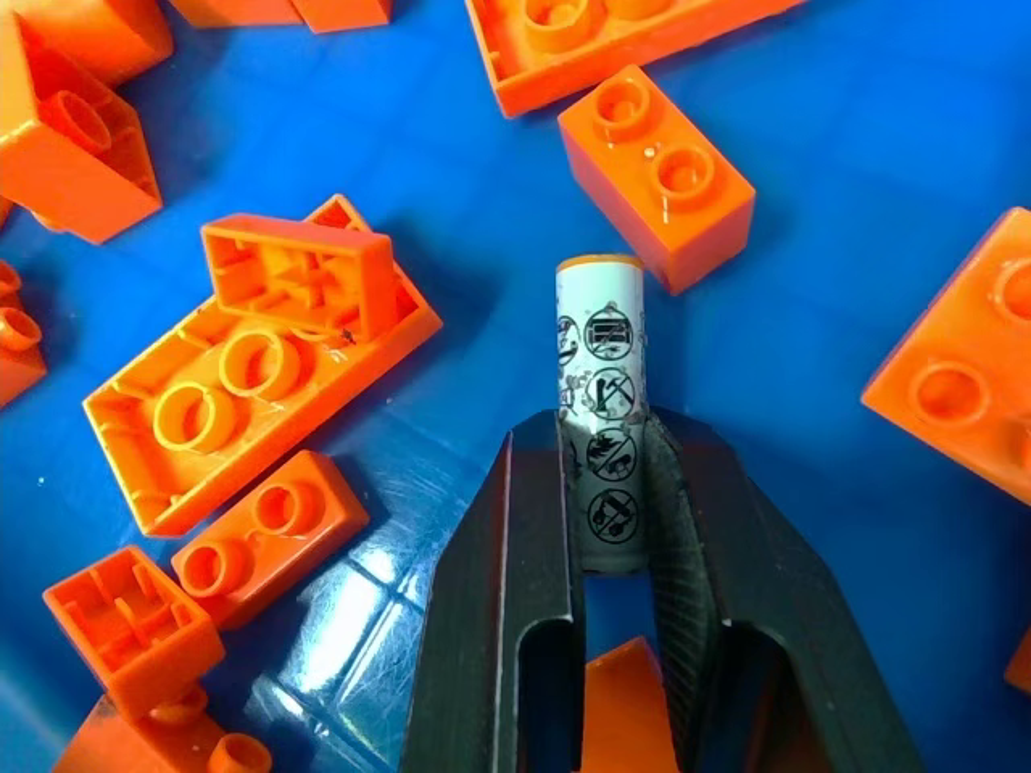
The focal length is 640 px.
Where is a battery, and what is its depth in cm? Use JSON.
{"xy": [600, 424], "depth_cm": 9.2}
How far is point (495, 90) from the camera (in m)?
0.12
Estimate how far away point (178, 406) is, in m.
0.12
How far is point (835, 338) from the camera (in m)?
0.10
